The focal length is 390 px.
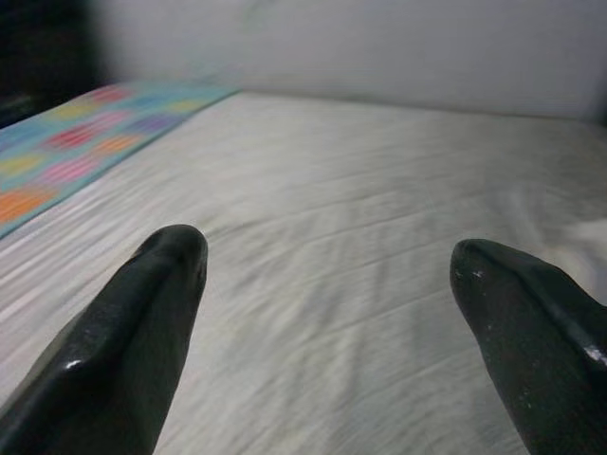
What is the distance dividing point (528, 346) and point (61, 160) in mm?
995

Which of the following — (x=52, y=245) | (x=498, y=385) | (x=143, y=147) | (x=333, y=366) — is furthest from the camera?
(x=143, y=147)

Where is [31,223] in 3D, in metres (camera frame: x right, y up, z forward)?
(-0.468, 0.004, 0.648)

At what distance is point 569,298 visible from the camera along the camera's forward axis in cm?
6.7

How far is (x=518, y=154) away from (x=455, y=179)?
0.275 metres

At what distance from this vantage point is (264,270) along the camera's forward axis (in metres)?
0.569

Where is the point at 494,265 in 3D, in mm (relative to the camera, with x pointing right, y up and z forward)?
(40, -9, 82)

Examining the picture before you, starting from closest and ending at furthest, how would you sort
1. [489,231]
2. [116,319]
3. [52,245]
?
[116,319], [52,245], [489,231]

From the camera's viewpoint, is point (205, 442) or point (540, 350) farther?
point (205, 442)

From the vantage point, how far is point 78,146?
91.9cm

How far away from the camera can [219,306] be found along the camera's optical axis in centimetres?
50.4

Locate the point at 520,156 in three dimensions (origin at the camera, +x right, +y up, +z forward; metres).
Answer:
(0.551, 0.179, 0.995)

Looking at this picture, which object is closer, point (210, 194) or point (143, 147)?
point (210, 194)

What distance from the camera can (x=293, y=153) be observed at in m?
0.934

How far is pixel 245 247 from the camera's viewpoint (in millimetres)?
611

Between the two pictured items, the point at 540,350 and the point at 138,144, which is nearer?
the point at 540,350

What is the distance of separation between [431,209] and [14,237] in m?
0.725

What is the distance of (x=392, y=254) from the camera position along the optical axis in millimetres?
617

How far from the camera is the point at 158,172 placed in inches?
32.57

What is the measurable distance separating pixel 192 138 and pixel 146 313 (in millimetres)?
982

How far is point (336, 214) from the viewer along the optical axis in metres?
0.711

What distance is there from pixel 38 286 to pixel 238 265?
27.0 cm

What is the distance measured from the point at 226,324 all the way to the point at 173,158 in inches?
20.95
